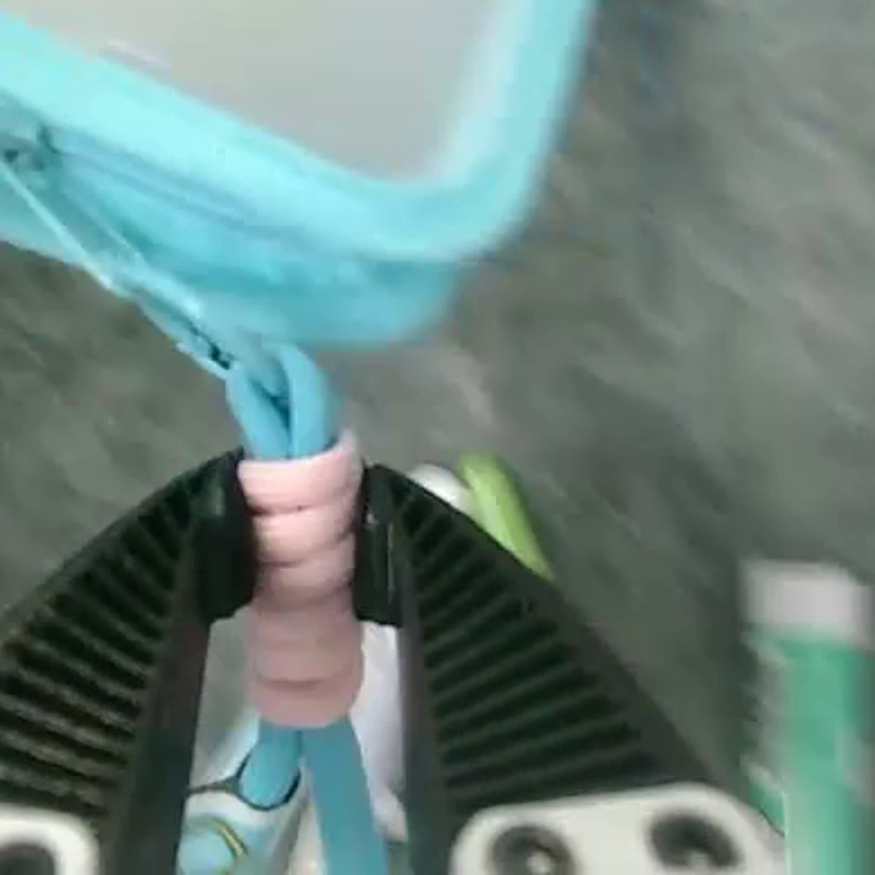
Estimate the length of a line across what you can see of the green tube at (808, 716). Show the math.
Real size ≈ 2.4 cm
Edges: (759, 719), (873, 714)
Size in pixels = sqrt((873 - 759)^2 + (719 - 714)^2) = 114 px
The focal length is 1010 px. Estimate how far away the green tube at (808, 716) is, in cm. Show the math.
Depth = focal length * real size / size in pixels = 1010 * 2.4 / 114 = 21.3 cm
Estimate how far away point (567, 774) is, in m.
0.083
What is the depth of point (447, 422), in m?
0.216
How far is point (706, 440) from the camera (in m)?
0.217
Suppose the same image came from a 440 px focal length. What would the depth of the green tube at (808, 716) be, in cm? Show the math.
Depth = focal length * real size / size in pixels = 440 * 2.4 / 114 = 9.3 cm
